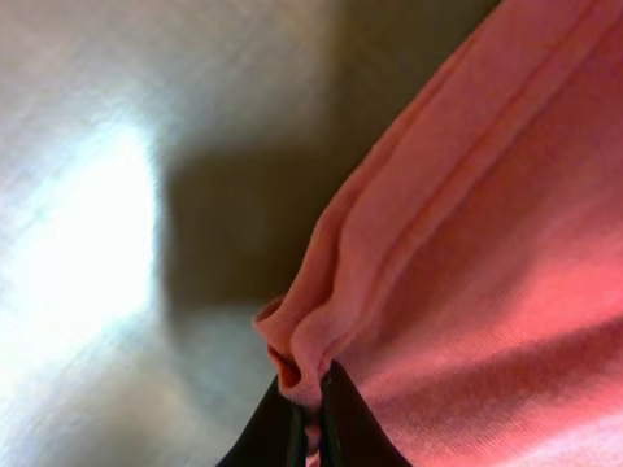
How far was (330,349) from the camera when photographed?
0.300 feet

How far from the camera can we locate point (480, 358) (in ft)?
0.344

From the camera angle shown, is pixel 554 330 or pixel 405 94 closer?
pixel 405 94

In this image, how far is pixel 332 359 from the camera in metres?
0.093

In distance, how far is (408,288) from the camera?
95mm

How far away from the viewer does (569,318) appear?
10.7 cm

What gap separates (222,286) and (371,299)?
3.3 cm

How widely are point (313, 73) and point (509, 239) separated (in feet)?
0.187

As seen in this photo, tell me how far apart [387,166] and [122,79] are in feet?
0.171

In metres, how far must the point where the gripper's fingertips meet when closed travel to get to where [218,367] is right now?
0.021

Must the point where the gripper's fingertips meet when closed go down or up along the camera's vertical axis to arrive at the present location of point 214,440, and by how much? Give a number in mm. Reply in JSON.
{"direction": "down", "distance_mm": 19}

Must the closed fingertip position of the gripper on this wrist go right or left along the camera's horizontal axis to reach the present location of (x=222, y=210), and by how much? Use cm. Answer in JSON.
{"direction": "left", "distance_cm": 1.7}

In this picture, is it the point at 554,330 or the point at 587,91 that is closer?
the point at 587,91

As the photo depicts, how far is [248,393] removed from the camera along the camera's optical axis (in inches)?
4.02

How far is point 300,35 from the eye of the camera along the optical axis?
0.241 feet

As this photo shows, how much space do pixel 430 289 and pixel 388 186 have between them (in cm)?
2.6

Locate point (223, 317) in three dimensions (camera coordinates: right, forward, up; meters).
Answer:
(-0.019, 0.093, -0.018)

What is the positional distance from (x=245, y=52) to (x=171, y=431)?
0.089 m

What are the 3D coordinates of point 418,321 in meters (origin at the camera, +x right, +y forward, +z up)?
(0.025, 0.097, -0.020)

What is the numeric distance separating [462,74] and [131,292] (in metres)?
0.081

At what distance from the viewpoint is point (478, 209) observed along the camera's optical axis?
0.299ft

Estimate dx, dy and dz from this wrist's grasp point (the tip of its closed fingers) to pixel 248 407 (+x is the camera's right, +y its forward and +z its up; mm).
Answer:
(-15, 9, -9)

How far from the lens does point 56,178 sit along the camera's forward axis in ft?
0.256

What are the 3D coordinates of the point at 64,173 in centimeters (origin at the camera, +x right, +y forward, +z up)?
(-4.6, 7.8, 1.1)
